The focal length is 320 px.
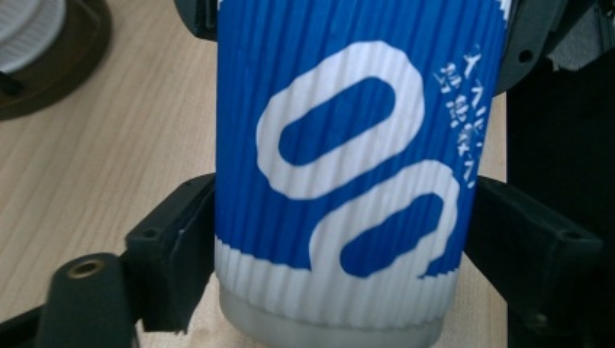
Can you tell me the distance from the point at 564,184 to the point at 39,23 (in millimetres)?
282

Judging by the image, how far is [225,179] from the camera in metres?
0.065

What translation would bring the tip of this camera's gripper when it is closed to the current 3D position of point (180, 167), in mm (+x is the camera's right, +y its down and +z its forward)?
(-73, -11, 42)

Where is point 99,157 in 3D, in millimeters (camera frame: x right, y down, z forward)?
(-103, -8, 155)

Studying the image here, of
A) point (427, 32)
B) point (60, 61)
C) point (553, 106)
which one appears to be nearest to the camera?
point (427, 32)

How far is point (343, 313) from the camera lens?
0.201 feet

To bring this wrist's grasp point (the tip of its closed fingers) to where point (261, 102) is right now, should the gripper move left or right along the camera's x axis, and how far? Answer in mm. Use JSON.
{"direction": "left", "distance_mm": 18}

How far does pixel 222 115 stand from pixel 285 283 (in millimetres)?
36

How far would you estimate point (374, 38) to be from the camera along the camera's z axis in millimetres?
52

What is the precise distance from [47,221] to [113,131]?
51mm

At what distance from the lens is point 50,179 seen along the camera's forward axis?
5.89 inches

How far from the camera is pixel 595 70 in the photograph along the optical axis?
19.7cm

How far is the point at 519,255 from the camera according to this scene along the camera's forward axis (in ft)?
0.234

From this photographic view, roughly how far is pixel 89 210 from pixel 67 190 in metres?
0.015

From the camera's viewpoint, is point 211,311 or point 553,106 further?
point 553,106

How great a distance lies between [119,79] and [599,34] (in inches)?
59.93

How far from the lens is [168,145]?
0.159 m

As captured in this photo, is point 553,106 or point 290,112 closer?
point 290,112

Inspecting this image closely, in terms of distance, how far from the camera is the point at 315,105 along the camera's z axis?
55 mm

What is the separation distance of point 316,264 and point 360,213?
0.013m

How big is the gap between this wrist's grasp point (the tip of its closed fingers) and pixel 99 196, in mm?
115

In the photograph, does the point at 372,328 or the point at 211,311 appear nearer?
the point at 372,328

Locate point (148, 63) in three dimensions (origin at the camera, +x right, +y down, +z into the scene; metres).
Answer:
(-0.088, -0.062, 0.173)

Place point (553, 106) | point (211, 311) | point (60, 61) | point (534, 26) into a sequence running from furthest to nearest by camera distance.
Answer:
point (553, 106)
point (60, 61)
point (211, 311)
point (534, 26)

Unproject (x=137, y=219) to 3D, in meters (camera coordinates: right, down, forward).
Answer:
(-0.080, 0.021, 0.147)

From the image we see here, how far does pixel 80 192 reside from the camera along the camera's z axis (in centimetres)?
14.9

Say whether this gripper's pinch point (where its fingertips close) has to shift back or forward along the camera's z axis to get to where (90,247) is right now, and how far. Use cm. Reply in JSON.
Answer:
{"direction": "forward", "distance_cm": 2.8}
